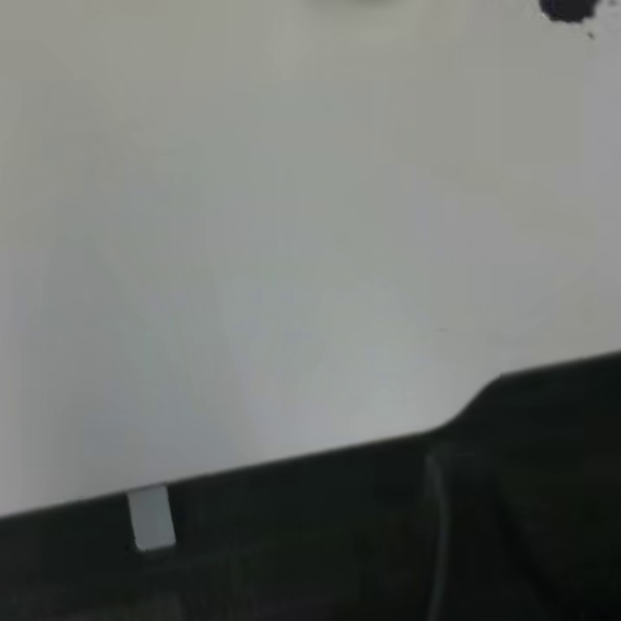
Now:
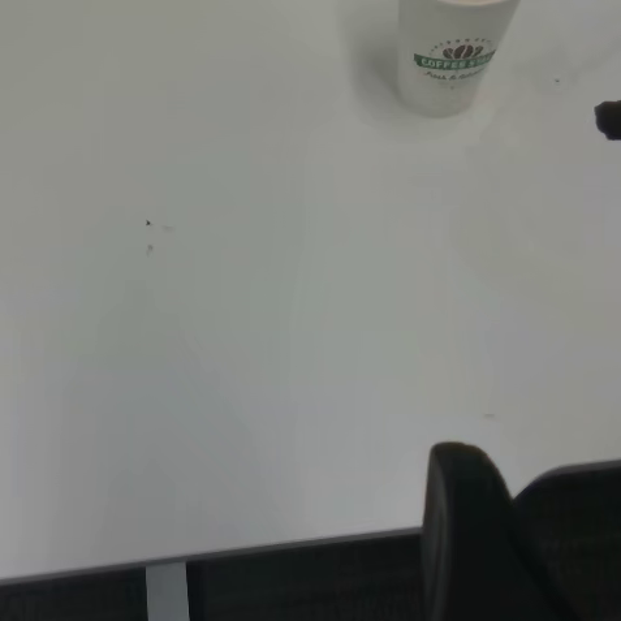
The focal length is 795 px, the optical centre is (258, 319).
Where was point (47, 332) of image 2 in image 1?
[0, 273]
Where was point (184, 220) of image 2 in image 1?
[125, 142]
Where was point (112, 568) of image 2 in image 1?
[96, 498]
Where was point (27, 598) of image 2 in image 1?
hidden
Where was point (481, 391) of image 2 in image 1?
[433, 296]
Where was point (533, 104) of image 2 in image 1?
out of view
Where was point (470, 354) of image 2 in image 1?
[421, 261]
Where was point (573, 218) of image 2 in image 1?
[517, 109]
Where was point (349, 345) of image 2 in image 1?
[304, 262]
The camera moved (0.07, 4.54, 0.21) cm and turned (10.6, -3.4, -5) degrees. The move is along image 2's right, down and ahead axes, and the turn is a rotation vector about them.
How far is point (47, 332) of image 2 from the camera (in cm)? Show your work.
In image 1: (0, 273)
Lens distortion: small
Without the rotation = (0, 273) rotated by (-10.6, 3.4, 5) degrees = (49, 400)
Parallax in y = 400 - 332 = 68 px
Pixels from centre = 400 - 319 = 81 px
Depth = (focal length × move down - pixels from centre × move ahead) / parallax = (795 × 4.54 - 81 × 0.21) / 68 = (3609.3 - 17.01) / 68 = 3592.29 / 68 = 52.8 cm
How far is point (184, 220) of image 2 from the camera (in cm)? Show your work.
In image 1: (125, 142)
Lens distortion: small
Without the rotation = (125, 142) rotated by (-10.6, 3.4, 5) degrees = (185, 284)
Parallax in y = 284 - 220 = 64 px
Pixels from centre = 284 - 319 = -35 px
Depth = (focal length × move down - pixels from centre × move ahead) / parallax = (795 × 4.54 - (-35) × 0.21) / 64 = (3609.3 - (-7.35)) / 64 = 3616.65 / 64 = 56.5 cm
